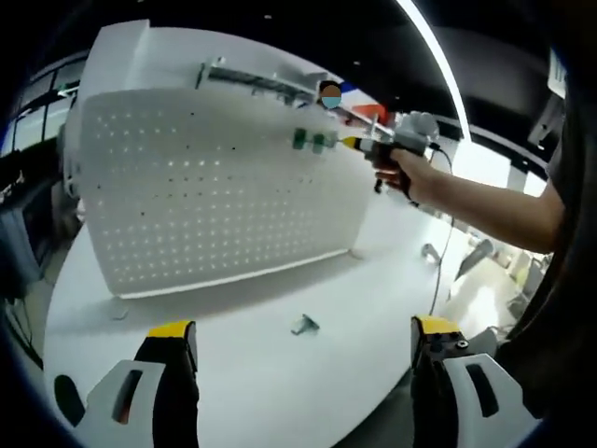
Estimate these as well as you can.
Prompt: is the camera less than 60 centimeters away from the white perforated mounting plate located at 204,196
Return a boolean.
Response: True

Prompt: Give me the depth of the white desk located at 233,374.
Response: 22.8 centimeters or so.

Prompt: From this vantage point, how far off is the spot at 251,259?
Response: Roughly 43.1 centimeters.

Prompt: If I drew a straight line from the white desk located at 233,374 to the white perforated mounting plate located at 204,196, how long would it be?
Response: I'd say 29.2 centimeters.

